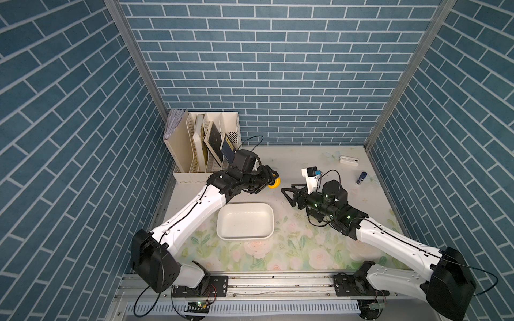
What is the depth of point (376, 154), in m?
1.200
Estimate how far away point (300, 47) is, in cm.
83.3
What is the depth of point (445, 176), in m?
0.732
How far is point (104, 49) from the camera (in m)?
0.686
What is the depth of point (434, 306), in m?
0.444
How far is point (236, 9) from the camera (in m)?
0.730
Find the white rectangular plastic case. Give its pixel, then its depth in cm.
(351, 161), 113.8 cm
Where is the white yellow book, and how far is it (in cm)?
(200, 138), 89.8 cm
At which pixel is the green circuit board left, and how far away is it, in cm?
(198, 306), 72.6 cm
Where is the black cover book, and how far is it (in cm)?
(212, 140), 100.9 cm
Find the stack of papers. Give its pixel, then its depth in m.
(175, 116), 0.944 m
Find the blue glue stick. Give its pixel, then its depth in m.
(363, 174), 0.992 m
